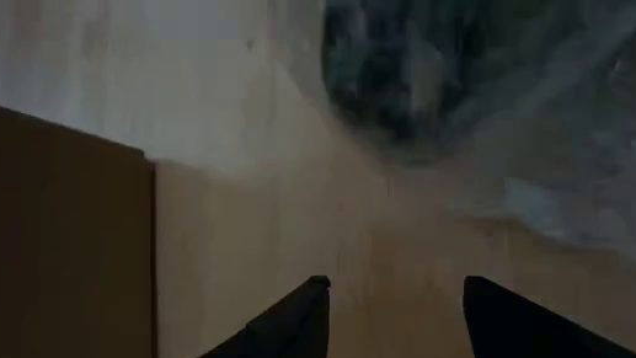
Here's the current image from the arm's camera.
Question: Is it a move to the right to line the TCP up with the wrap at pixel (x=552, y=135)? Yes or no?
Answer: Yes.

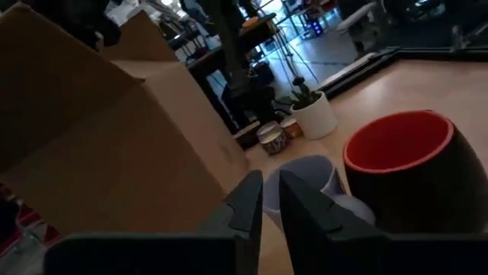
Question: Is it a move to the right to line the TCP up with the mug at pixel (x=403, y=168)? Yes or no?
Answer: Yes.

